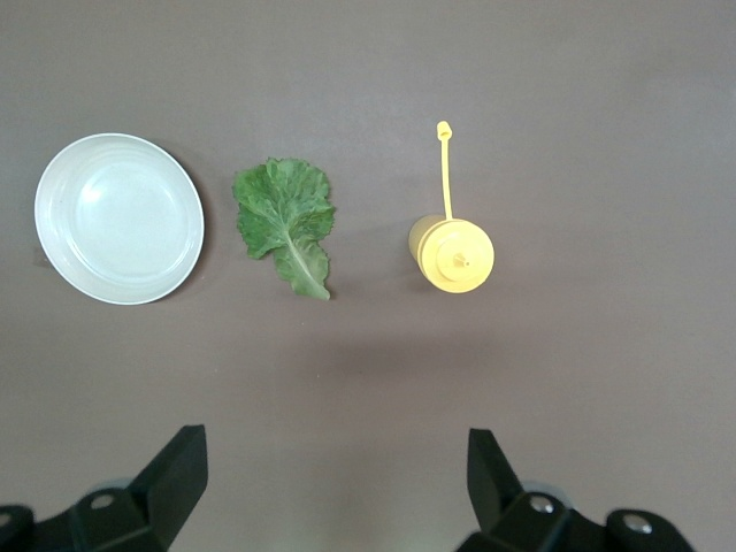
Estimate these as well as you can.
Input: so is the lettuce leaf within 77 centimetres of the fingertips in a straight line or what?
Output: yes
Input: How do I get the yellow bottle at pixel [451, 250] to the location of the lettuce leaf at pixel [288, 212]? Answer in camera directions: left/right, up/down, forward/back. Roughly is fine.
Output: left: 16 centimetres, then up: 5 centimetres, then forward: 15 centimetres
